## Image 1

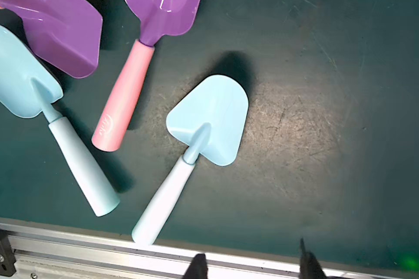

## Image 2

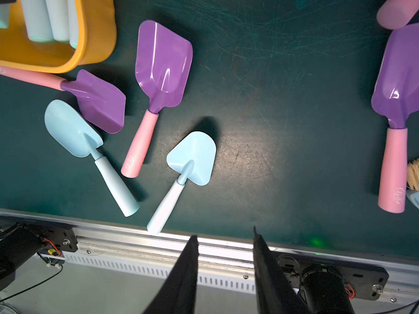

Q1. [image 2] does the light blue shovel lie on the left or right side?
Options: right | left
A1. left

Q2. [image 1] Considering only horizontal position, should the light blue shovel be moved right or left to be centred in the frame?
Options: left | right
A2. right

